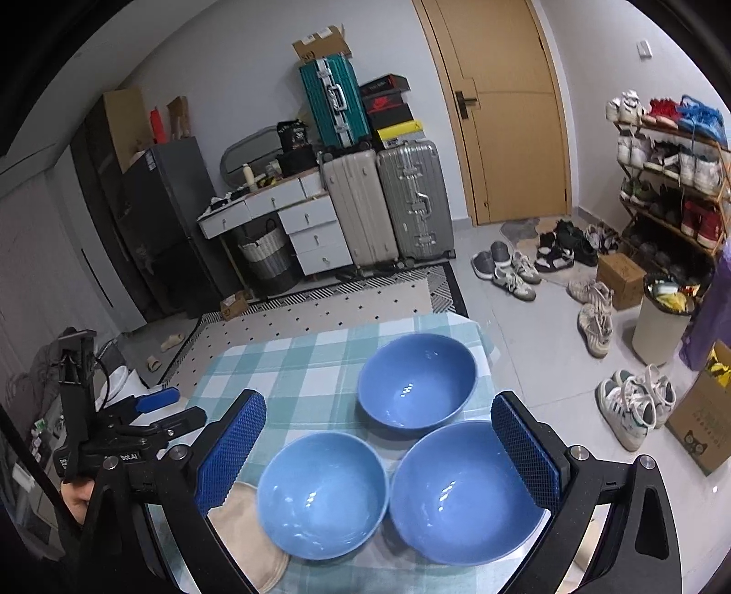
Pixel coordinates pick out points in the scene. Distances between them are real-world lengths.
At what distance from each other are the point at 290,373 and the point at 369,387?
23.7 cm

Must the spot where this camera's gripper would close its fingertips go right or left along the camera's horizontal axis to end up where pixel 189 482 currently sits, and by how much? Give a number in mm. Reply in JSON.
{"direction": "left", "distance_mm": 57}

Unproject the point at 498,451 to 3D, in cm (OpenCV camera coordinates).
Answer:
(13.8, 15.8, 27.3)

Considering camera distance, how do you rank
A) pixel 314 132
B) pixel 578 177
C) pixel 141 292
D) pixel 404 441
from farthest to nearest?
pixel 141 292
pixel 578 177
pixel 314 132
pixel 404 441

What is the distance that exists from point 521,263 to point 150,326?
128.40 inches

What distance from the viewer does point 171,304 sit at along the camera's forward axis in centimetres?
201.1

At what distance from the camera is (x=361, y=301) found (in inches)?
60.36

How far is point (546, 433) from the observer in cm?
7.5

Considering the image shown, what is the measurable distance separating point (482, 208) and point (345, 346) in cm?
178.7

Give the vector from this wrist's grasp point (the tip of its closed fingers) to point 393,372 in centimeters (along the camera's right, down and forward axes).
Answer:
(2.0, 5.2, 29.3)

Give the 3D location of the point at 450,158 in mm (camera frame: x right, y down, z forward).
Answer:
(499, -1086, 1688)

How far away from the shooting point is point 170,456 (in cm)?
6.2

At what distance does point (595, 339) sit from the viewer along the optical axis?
0.804 m

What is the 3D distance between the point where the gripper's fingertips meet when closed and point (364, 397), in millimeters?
247

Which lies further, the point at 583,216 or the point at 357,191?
the point at 583,216

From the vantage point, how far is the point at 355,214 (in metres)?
1.520

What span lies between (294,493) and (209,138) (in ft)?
7.721

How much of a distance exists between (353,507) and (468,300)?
113.9 cm

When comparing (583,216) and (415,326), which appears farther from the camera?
(583,216)

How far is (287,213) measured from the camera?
1529 millimetres

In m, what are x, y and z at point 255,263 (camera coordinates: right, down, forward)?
(-0.830, -0.344, 1.732)

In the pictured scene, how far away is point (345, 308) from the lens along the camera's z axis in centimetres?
150.6

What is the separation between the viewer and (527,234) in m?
1.691

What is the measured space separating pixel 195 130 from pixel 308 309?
5.782ft

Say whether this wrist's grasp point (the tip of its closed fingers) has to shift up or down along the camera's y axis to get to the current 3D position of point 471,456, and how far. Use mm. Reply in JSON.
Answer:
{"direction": "down", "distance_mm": 132}

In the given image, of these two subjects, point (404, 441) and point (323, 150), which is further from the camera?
point (323, 150)

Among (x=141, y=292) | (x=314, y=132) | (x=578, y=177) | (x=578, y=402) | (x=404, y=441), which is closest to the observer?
(x=404, y=441)
